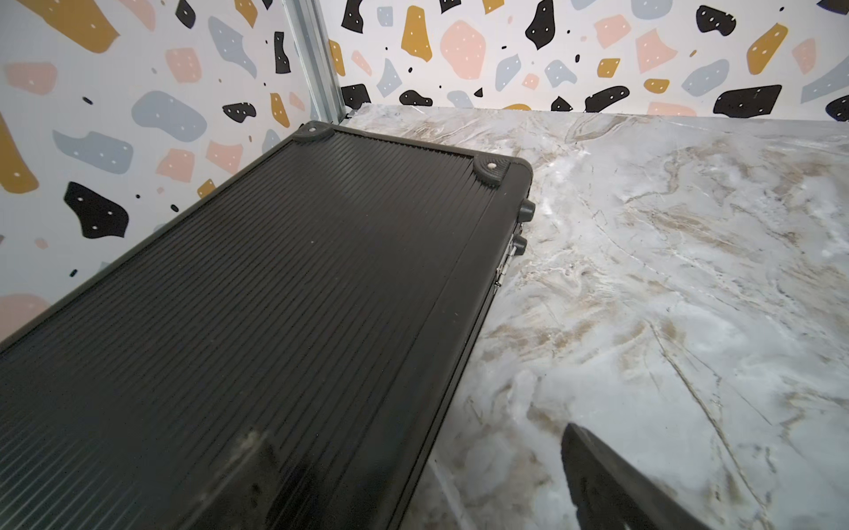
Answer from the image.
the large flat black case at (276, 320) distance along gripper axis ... 2.3 in
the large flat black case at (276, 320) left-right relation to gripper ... Left
